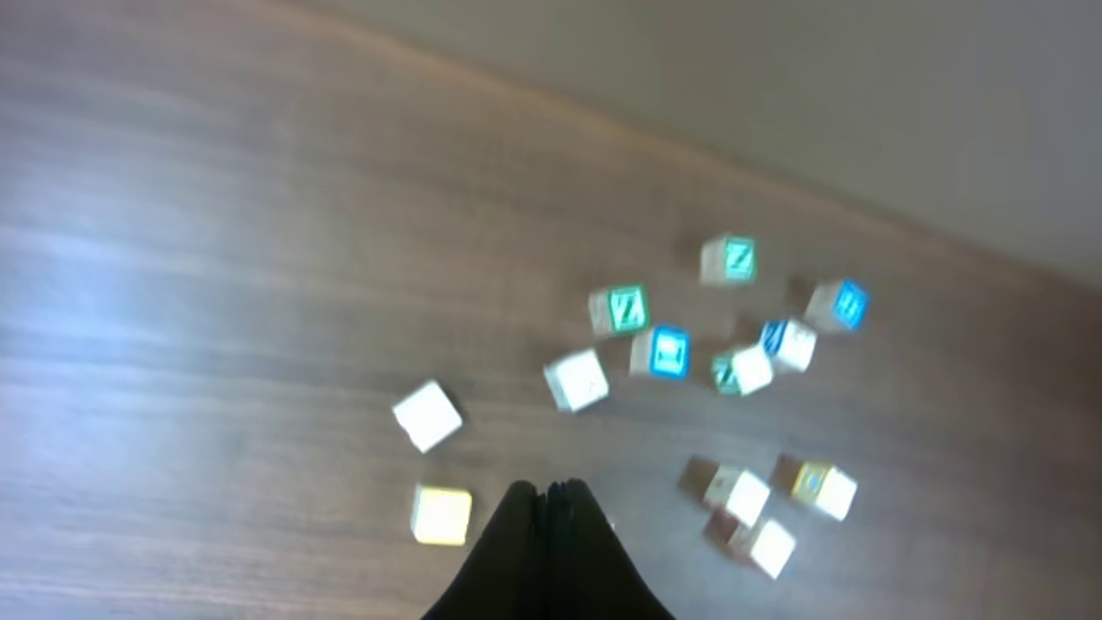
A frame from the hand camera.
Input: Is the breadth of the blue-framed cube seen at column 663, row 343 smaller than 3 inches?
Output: yes
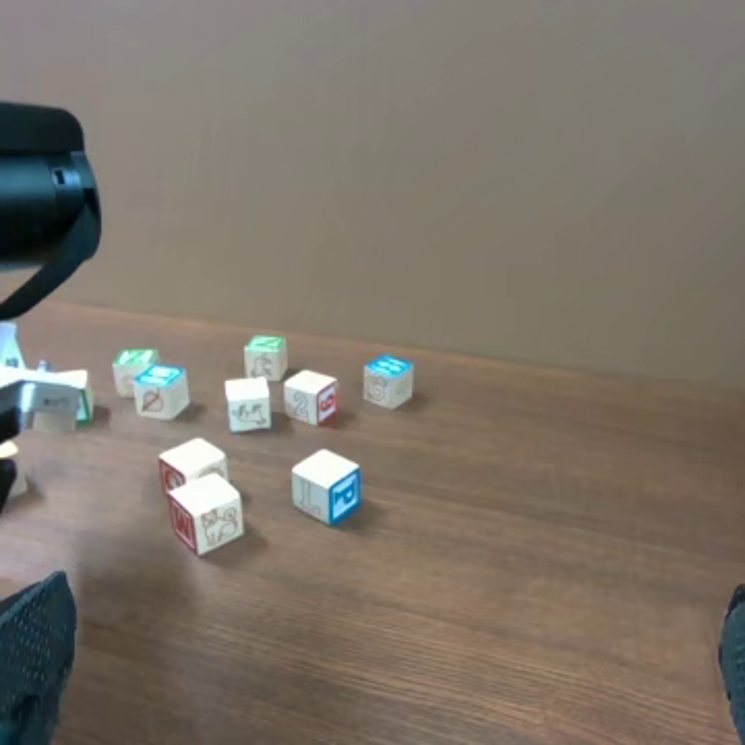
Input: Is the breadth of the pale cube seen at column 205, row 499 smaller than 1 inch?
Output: no
